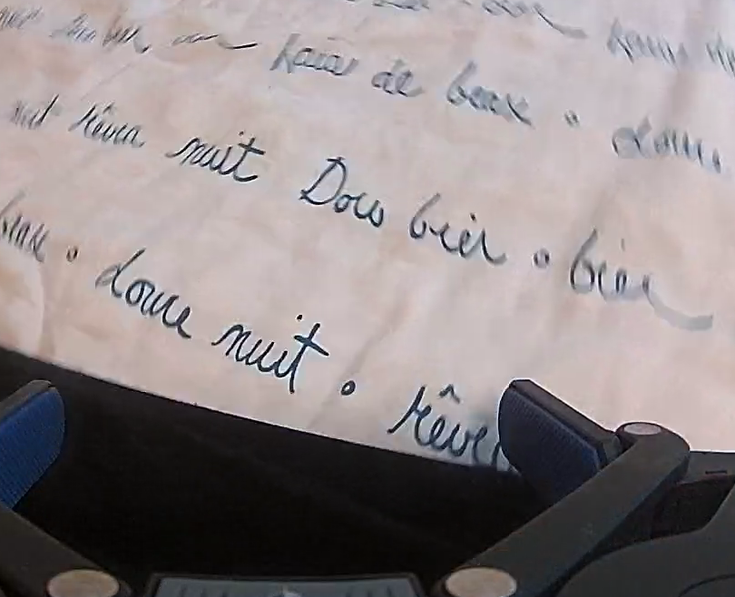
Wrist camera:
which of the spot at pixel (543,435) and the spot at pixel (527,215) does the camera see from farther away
The spot at pixel (527,215).
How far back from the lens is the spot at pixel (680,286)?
20 centimeters.
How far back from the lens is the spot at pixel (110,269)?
24 centimeters.
